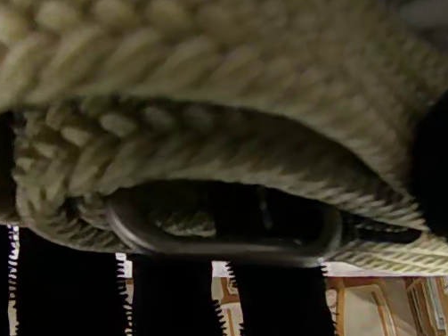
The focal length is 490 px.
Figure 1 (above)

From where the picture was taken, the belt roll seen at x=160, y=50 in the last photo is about 52 millimeters away.
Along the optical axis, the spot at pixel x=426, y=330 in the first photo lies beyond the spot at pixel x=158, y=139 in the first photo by 851 millimeters.
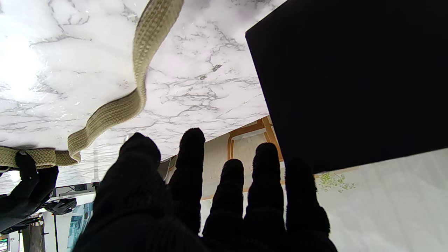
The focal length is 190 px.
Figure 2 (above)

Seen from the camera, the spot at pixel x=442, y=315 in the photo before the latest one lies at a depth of 963 millimeters.
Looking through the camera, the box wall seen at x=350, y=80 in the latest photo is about 132 millimeters away.
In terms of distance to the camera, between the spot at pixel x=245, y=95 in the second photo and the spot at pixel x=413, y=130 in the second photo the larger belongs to the spot at pixel x=245, y=95 in the second photo.
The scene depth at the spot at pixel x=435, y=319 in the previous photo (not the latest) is 939 millimeters.
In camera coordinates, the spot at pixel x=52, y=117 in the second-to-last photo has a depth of 61 millimeters.
